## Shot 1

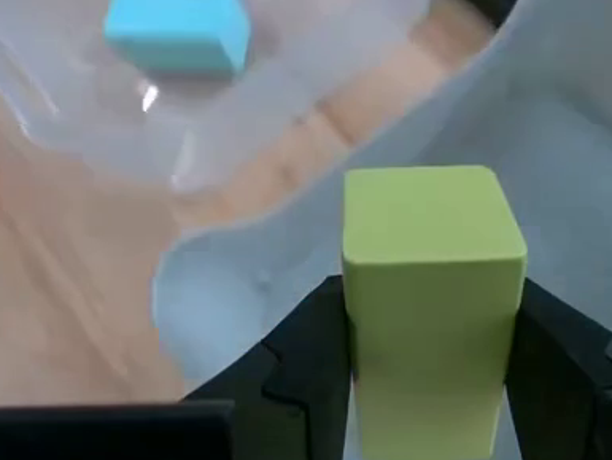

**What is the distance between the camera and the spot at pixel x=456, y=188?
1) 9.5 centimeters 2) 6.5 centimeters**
1)

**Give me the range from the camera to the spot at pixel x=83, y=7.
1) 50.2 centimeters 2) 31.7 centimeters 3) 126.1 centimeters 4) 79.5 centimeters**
2)

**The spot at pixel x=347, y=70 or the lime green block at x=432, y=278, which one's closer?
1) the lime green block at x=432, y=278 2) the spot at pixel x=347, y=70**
1)

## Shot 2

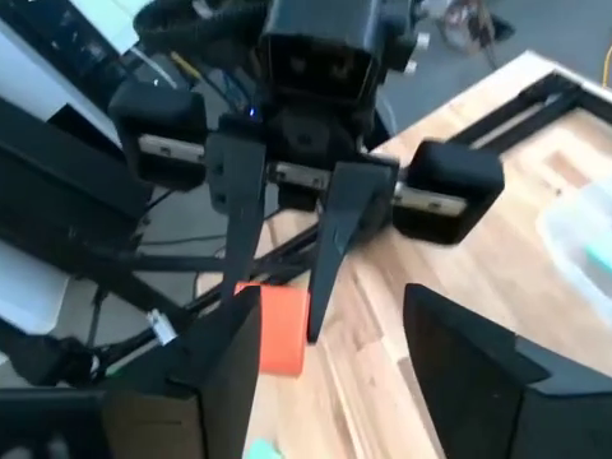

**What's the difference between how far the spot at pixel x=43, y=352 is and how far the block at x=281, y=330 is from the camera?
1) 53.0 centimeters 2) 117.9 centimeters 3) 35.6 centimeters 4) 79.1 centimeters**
1)

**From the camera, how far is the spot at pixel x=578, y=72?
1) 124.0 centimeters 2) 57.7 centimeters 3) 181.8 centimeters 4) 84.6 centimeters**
3)

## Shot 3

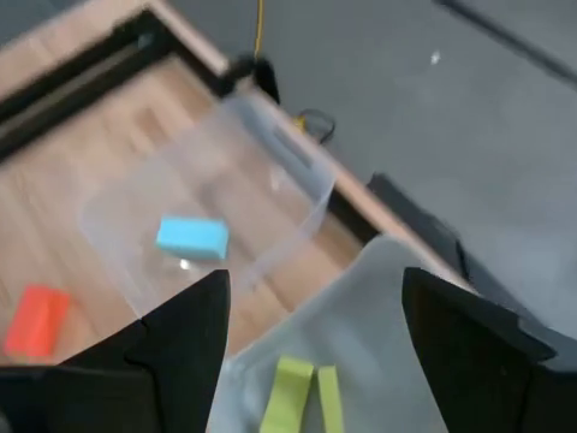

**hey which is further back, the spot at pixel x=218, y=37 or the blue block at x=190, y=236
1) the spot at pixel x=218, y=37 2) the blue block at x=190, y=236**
1)

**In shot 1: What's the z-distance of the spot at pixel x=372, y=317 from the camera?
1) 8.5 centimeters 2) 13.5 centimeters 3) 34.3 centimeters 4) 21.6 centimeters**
1)

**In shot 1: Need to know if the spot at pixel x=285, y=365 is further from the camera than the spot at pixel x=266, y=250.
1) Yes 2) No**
2)

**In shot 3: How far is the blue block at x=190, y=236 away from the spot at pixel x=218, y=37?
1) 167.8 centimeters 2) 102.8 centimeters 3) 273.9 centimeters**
1)

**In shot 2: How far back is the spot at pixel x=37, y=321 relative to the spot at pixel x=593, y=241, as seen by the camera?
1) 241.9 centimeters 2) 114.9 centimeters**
1)

